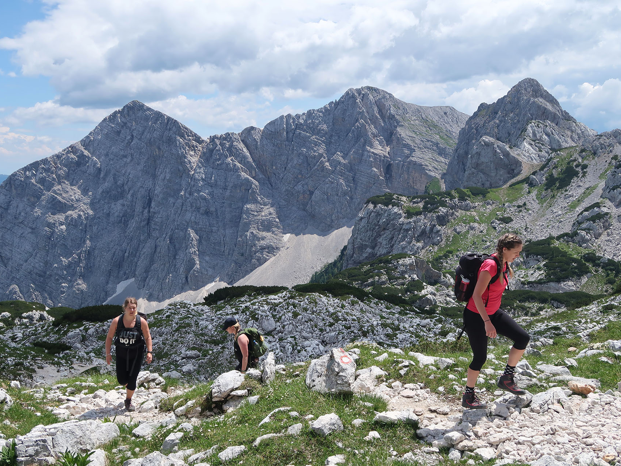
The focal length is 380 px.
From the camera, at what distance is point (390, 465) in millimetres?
6428

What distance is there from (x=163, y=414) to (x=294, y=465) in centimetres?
584

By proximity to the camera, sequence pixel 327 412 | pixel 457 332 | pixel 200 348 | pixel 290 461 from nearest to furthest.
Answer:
pixel 290 461 → pixel 327 412 → pixel 200 348 → pixel 457 332

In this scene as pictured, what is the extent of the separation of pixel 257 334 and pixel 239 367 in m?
1.20

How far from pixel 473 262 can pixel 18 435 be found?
11253 millimetres

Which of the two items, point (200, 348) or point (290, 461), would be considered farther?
point (200, 348)

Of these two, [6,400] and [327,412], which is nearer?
[327,412]

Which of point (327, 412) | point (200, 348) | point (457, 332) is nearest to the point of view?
point (327, 412)

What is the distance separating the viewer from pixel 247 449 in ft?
23.5

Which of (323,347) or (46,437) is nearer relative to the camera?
(46,437)

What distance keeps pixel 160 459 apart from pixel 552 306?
80.5 m

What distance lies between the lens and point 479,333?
8.17 m

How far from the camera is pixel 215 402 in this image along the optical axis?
1005 centimetres

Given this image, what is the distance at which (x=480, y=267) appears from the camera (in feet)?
26.4

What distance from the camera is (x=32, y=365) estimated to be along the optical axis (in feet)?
78.5

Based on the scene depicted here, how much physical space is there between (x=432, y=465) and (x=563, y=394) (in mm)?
3953

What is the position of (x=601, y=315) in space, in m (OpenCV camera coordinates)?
(29.46, 8.47, 39.43)

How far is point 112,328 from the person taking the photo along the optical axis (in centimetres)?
1081

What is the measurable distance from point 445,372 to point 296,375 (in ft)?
14.0

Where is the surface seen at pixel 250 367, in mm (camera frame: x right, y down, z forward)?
(-2002, 4518, 12785)

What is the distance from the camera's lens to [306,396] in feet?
30.2

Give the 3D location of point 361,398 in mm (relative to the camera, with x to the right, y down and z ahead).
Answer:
(1189, 3889, 9023)

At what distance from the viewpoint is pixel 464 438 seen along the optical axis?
713cm
